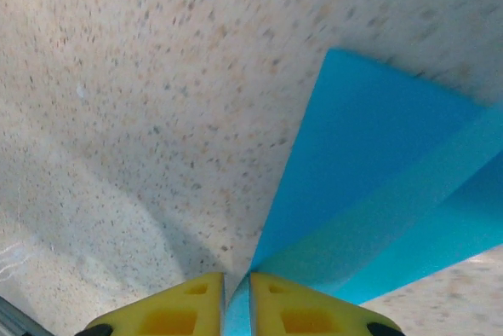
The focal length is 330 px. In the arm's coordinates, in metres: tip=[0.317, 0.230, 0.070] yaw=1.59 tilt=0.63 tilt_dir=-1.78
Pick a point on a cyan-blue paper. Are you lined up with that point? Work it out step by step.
Cyan-blue paper: pixel (388, 197)
Going straight down, the gripper lands at: (310, 218)
Error right in the picture ≈ 0.026 m
Error up in the picture ≈ 0.013 m
Picture right, in the arm's axes = (cos(yaw), sin(yaw)) = (cos(1.59), sin(1.59)) = (-0.019, 1.000)
Picture up, in the arm's axes = (-sin(yaw), cos(yaw)) = (-1.000, -0.019)
Move = error right · picture right + error up · picture up = 0.026 · (-0.019, 1.000) + 0.013 · (-1.000, -0.019) = (-0.013, 0.026) m
New position = tip + move = (0.317, 0.230) + (-0.013, 0.026) = (0.304, 0.256) m
Length of the move = √((-0.013)² + 0.026²) = 0.029 m
Lined up (within 0.02 m)? 0.029 ≥ 0.02, so no
